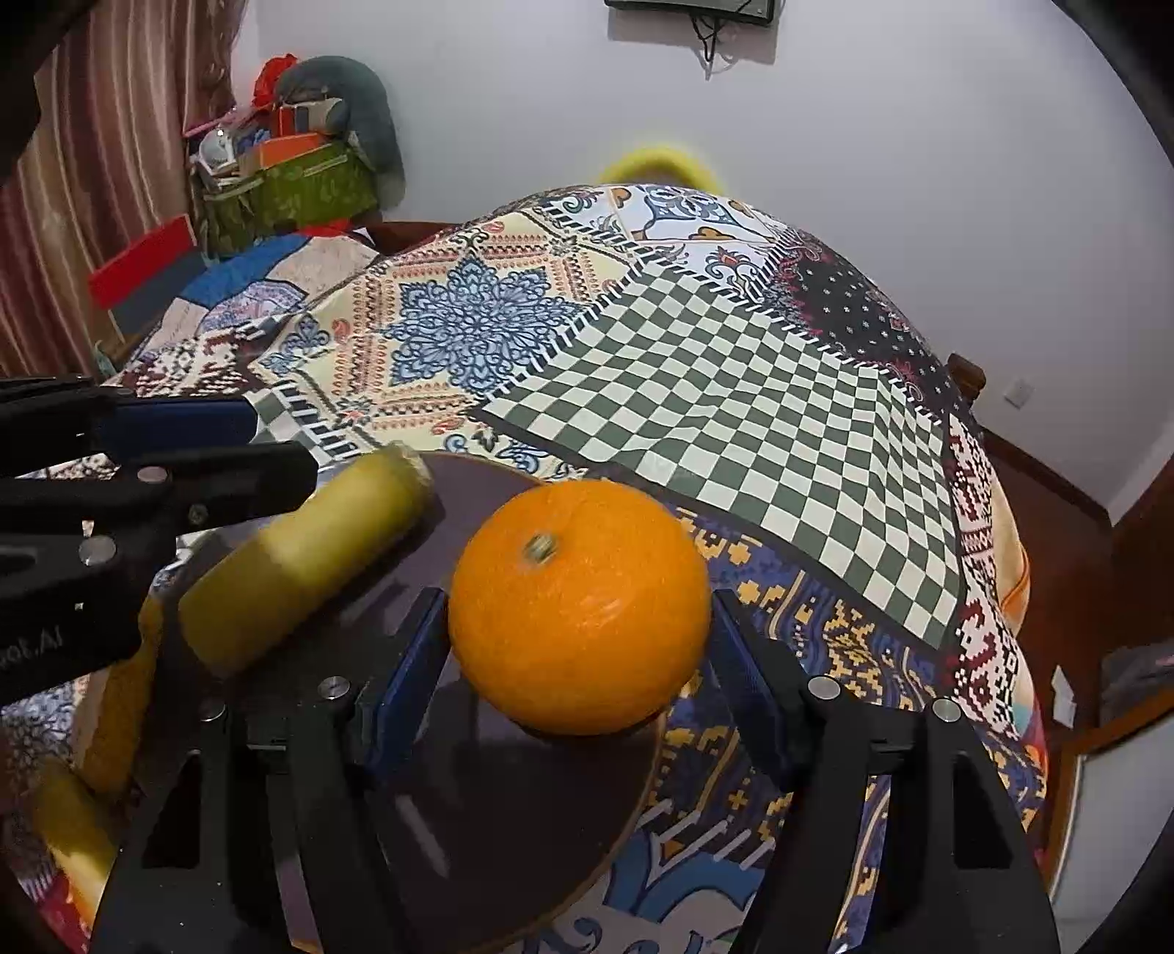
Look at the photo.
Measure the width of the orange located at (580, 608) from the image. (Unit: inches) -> 2.4 in
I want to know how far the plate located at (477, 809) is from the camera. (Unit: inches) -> 4.0 in
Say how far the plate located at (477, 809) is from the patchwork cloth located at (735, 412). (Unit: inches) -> 8.5 in
